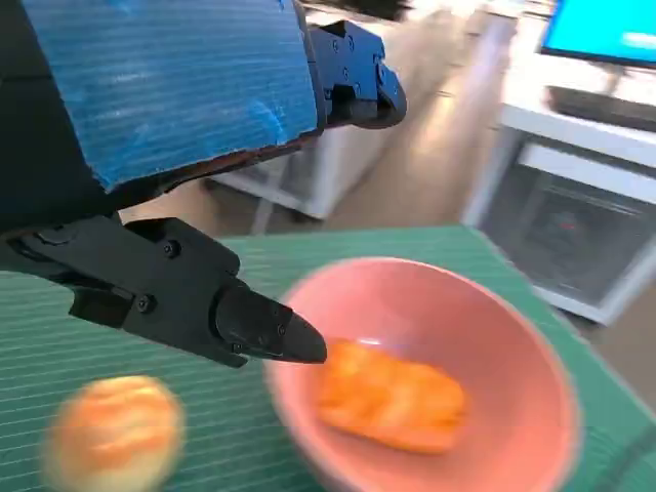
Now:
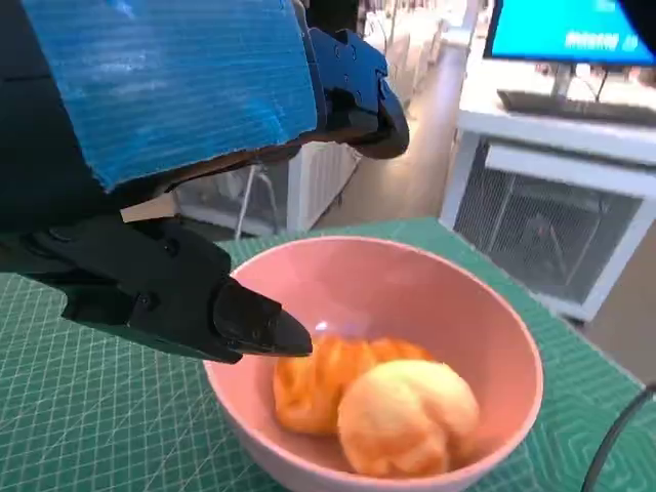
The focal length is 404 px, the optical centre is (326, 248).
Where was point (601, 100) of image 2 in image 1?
[653, 104]
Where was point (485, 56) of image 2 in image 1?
[538, 52]
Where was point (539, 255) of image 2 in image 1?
[563, 255]
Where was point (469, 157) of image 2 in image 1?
[505, 152]
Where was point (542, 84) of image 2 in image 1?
[595, 82]
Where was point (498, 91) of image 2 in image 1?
[547, 87]
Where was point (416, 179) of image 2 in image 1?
[445, 161]
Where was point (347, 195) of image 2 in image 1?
[374, 173]
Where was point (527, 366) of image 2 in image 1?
[560, 410]
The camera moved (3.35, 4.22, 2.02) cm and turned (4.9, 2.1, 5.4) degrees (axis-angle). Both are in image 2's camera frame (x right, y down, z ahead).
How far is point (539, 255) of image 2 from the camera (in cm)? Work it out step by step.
In image 1: (563, 255)
Lens distortion: small
With the camera's turn undone = (563, 255) rotated by (-4.9, -2.1, -5.4) degrees = (545, 268)
Shift in y = 268 − 255 = 13 px
Pixels from centre = 268 − 248 = 20 px
Depth = (focal length × move down − pixels from centre × move ahead) ÷ shift = (404 × 4.22 − 20 × 2.02) ÷ 13 = (1704.88 − 40.4) ÷ 13 = 1664.48 ÷ 13 = 128.0 cm
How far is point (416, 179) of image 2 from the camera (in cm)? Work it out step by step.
In image 1: (445, 161)
Lens distortion: small
With the camera's turn undone = (445, 161) rotated by (-4.9, -2.1, -5.4) degrees = (421, 187)
Shift in y = 187 − 179 = 8 px, too small to triangulate
Estimated depth ≈ 235.9 cm
